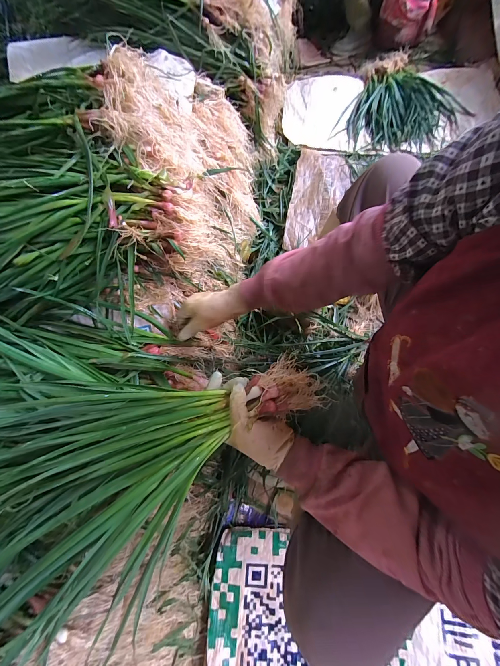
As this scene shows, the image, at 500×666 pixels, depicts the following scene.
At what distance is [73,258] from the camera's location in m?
0.46

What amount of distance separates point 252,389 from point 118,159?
0.44 meters

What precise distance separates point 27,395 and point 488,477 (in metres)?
0.56

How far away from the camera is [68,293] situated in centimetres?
49.4

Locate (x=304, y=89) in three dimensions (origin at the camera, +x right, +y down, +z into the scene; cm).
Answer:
(25.4, -113.1, 128.0)

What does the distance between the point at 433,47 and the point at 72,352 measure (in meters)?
2.17

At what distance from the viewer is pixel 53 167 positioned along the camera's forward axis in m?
0.45

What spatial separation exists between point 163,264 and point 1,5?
2.43 meters

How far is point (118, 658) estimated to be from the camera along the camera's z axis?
0.43 meters

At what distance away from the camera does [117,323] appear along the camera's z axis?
528 mm

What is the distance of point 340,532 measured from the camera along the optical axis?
295 millimetres

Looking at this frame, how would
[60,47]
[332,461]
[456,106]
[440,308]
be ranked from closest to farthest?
1. [440,308]
2. [332,461]
3. [60,47]
4. [456,106]

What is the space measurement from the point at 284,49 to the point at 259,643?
6.490ft

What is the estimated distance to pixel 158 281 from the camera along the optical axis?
53.5 cm

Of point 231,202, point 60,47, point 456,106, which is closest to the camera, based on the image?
point 231,202

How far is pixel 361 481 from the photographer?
1.020 feet

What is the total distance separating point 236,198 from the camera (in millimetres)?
659

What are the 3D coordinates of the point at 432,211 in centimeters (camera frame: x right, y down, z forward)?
(16.4, -10.9, 24.8)

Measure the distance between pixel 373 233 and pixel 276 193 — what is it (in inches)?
29.23

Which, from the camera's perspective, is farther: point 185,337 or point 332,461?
point 185,337

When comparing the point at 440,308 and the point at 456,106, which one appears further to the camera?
the point at 456,106

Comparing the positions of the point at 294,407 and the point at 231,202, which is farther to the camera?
the point at 231,202

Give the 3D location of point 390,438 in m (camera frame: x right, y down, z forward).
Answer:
(0.152, 0.115, 0.301)
